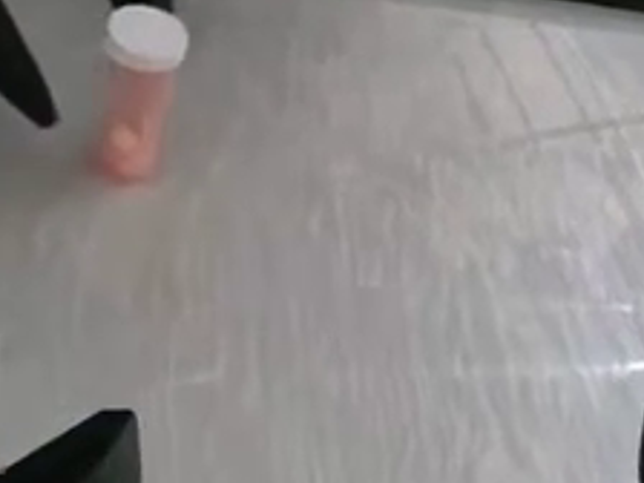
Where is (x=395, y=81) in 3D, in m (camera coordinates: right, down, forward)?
(0.034, -0.072, 0.434)

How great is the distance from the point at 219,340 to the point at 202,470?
0.049m

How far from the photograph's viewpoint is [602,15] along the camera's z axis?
0.530 m

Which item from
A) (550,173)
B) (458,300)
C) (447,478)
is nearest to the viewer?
(447,478)

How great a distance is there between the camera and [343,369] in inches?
12.57

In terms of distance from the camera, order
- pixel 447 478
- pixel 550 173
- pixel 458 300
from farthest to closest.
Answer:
pixel 550 173 → pixel 458 300 → pixel 447 478

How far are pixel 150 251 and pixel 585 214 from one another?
0.195 meters

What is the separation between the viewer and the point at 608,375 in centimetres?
35.3

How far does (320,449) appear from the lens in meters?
0.296

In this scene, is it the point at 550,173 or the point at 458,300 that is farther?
the point at 550,173

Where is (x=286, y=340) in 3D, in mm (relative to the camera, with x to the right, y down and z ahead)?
(-12, 34, 321)

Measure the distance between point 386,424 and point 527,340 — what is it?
75mm

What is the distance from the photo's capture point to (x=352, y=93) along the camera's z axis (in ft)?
1.376

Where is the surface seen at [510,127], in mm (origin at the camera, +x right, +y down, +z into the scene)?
(87, -52, 437)

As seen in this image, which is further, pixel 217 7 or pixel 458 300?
pixel 217 7

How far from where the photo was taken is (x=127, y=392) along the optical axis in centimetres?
28.9

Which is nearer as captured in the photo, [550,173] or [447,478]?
[447,478]

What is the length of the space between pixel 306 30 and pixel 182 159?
113mm

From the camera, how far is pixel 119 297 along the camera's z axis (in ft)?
1.021

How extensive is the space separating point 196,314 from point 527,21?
279 mm

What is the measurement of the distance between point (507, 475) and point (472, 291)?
0.256 ft

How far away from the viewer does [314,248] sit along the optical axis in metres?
0.352

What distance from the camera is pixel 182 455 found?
0.280 m
